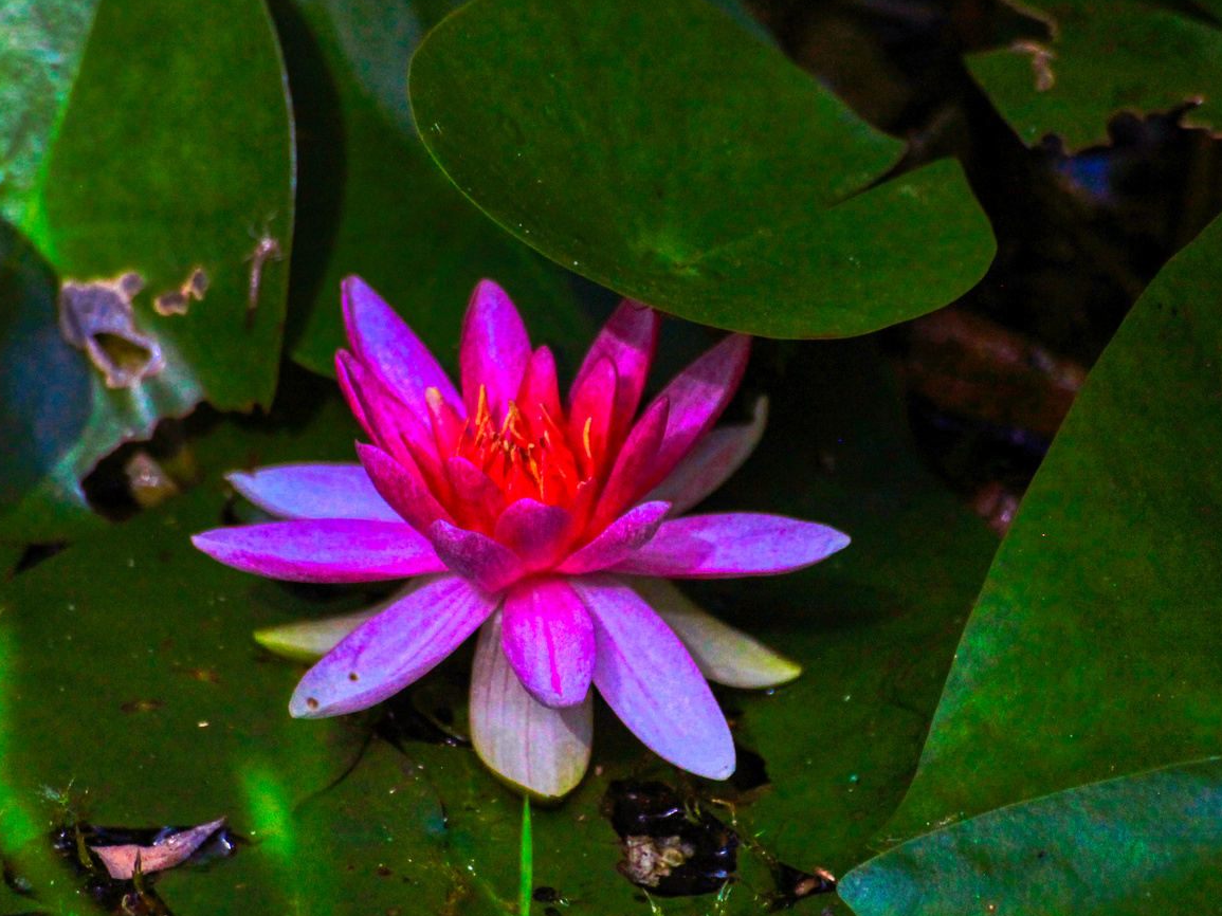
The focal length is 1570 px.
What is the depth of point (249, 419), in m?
0.332
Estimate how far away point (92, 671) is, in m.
0.279
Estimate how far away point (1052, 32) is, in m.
0.333
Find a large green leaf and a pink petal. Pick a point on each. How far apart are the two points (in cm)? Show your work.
Large green leaf: pixel (688, 163), depth ≈ 28.9 cm
Pink petal: pixel (323, 552), depth ≈ 27.0 cm
Gap across the image ≈ 9.6 cm
Depth gap = 28.9 − 27.0 = 1.9 cm
Straight-line distance = √(gap across the image² + depth gap²) = √(9.6² + 1.9²) = 9.8 cm
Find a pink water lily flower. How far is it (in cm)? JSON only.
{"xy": [527, 539], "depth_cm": 25.8}
